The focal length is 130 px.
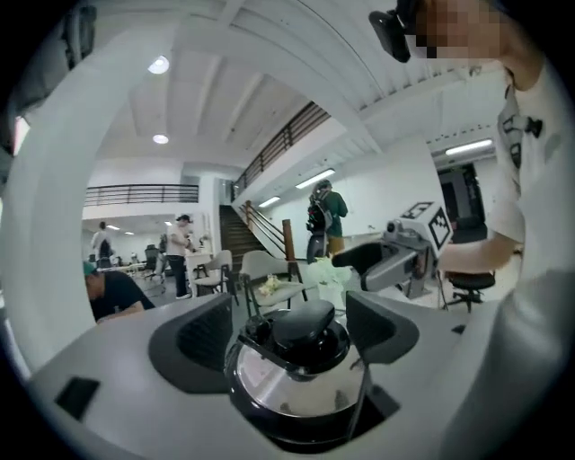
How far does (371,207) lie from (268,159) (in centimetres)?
301.3

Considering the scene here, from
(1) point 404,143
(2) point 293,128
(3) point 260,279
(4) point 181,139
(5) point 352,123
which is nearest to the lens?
(3) point 260,279

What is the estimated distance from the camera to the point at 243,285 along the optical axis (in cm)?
99.5

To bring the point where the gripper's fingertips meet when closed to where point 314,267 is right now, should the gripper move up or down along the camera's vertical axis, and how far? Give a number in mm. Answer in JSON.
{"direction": "down", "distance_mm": 61}

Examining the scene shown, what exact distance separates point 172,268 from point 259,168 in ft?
11.69

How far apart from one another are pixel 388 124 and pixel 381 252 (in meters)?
2.79

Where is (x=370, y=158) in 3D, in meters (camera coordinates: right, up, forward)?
(1.775, 1.573, 2.582)

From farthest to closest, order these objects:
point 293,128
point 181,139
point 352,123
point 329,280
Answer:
point 181,139 → point 293,128 → point 352,123 → point 329,280

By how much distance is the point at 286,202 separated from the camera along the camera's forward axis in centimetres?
471.1

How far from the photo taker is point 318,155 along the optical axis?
8.210 ft

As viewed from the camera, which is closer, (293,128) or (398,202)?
(398,202)

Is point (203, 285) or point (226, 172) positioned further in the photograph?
point (226, 172)

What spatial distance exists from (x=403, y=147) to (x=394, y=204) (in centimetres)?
120.3

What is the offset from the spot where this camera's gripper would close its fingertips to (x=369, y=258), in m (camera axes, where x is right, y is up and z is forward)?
(0.137, -0.001, 0.118)

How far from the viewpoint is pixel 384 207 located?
2.46 metres

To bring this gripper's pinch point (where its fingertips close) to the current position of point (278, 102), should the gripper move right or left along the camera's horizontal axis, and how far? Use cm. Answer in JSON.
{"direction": "left", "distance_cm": 45.9}

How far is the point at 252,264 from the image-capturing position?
1.21 meters

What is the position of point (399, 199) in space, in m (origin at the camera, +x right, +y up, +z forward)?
(2.124, 0.587, 2.221)

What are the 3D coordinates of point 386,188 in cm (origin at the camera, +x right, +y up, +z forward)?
(197.2, 84.0, 240.2)

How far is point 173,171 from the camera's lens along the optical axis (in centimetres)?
407.8

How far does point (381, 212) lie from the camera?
98.84 inches

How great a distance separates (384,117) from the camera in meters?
1.53

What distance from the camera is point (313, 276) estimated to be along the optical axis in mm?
378

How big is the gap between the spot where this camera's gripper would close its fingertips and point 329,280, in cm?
26.6

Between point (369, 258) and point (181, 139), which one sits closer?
point (369, 258)

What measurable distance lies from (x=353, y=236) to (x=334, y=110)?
240.4 cm

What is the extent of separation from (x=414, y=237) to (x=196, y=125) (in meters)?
6.62
